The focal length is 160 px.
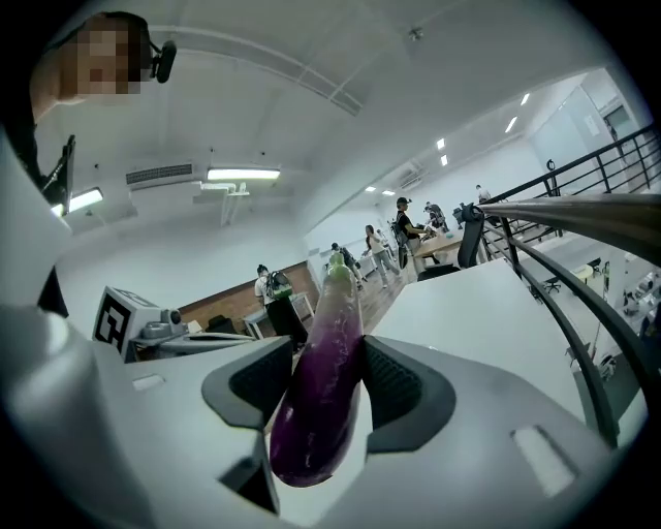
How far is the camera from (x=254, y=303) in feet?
10.341

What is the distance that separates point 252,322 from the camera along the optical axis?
2.381 meters

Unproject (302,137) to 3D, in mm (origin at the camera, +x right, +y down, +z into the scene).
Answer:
(-508, -2278, 2416)

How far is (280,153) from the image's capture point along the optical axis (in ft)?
8.344

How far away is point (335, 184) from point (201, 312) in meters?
3.721

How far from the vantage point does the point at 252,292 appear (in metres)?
3.179

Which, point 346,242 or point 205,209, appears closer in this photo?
point 205,209

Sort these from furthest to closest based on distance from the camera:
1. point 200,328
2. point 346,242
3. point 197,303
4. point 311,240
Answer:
point 346,242 > point 311,240 > point 197,303 > point 200,328

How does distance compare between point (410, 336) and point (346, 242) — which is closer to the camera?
point (410, 336)

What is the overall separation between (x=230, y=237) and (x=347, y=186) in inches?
106.56

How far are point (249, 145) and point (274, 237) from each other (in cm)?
216.5

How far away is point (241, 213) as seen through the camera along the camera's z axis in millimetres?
3303

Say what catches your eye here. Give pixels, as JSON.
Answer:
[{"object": "long purple eggplant", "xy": [321, 377]}]

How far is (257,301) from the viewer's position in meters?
3.206

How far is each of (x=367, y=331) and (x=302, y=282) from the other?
7.856ft

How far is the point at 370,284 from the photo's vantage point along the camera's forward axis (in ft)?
15.054

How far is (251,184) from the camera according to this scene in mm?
2865

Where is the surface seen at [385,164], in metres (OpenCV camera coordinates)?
(0.953, -1.639, 2.318)
